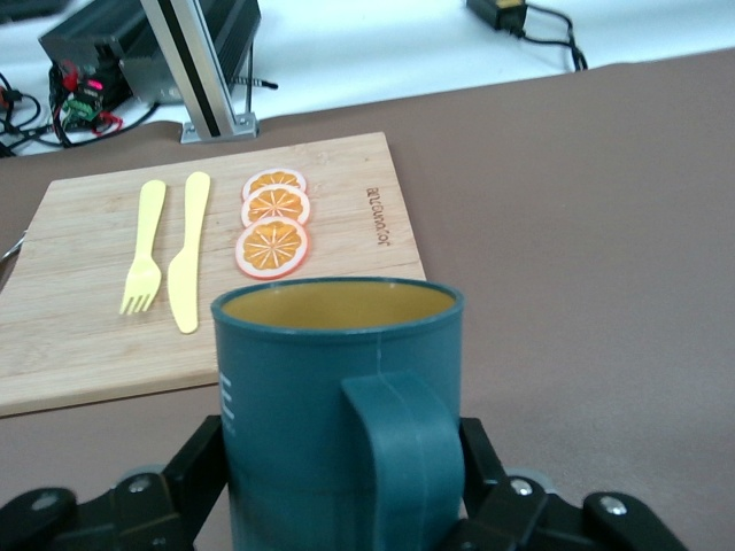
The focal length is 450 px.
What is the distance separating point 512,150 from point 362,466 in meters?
0.389

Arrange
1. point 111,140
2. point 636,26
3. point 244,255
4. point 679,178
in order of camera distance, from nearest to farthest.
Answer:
point 244,255 < point 679,178 < point 111,140 < point 636,26

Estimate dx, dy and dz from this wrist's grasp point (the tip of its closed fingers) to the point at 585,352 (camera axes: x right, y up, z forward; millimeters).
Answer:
(149, 15, 122)

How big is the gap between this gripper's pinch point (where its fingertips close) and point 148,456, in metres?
0.166

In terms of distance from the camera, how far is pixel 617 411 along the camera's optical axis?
26.1 centimetres

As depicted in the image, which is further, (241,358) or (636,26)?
(636,26)

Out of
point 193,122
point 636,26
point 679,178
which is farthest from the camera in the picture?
point 636,26

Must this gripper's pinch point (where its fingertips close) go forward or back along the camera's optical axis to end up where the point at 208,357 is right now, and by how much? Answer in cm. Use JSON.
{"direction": "forward", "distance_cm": 12.7}

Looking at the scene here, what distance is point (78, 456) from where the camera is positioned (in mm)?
270

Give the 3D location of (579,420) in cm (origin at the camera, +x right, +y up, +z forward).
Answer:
(12.2, -8.2, 25.9)

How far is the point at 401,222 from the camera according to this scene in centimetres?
35.6

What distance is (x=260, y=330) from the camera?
3.87 inches

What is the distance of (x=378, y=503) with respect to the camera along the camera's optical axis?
3.41 inches

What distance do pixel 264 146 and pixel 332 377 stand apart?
0.408m

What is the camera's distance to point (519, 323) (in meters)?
0.304

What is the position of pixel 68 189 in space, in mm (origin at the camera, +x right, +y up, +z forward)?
(-286, 86, 417)

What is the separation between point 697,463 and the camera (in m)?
0.240

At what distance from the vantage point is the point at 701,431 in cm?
25.1

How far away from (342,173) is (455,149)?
116 mm

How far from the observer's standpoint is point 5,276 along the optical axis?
0.369 metres

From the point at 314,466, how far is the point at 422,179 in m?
0.340

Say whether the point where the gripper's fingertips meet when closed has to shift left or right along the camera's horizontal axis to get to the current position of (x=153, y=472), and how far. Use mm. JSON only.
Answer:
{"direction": "left", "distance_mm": 47}

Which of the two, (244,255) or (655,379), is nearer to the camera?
(655,379)

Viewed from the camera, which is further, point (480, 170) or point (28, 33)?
point (28, 33)

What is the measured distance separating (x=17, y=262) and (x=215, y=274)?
174mm

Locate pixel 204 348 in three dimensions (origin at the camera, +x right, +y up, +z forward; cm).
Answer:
(-11.1, -4.5, 29.6)

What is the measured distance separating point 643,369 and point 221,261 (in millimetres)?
302
